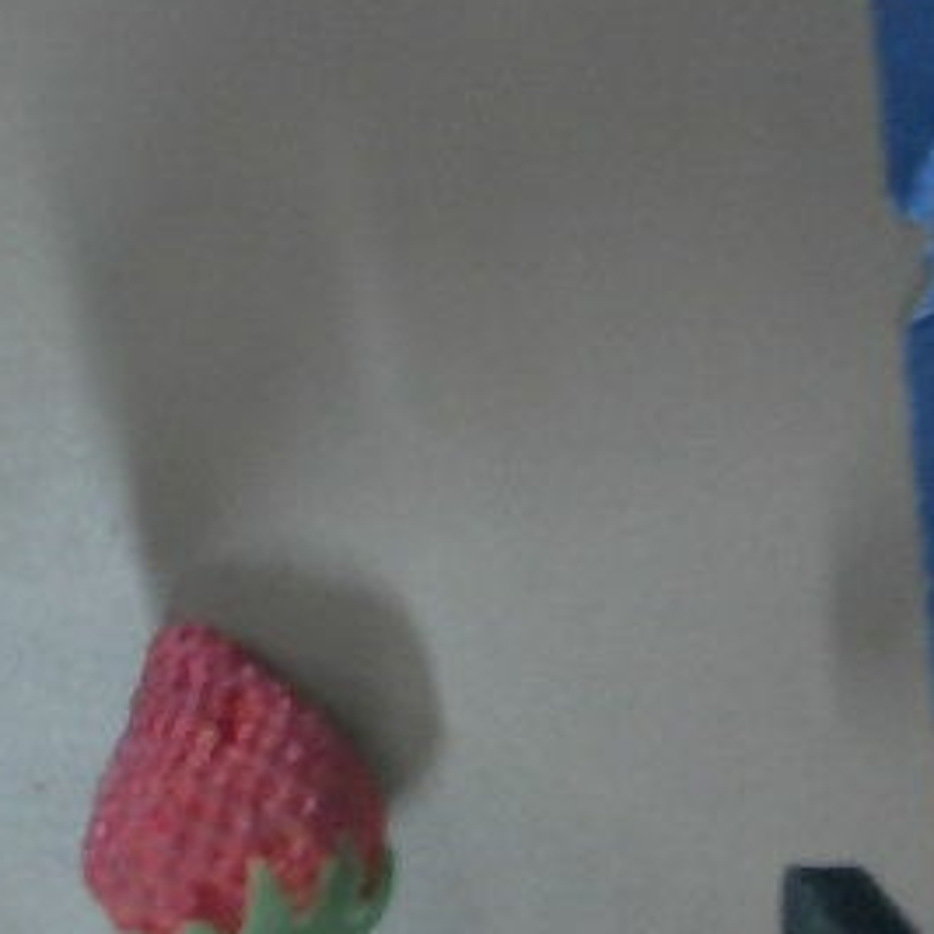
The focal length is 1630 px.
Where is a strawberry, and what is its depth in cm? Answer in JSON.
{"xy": [236, 837], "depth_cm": 19.7}
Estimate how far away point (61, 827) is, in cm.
22.2
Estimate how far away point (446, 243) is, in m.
0.198
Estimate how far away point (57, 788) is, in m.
0.221
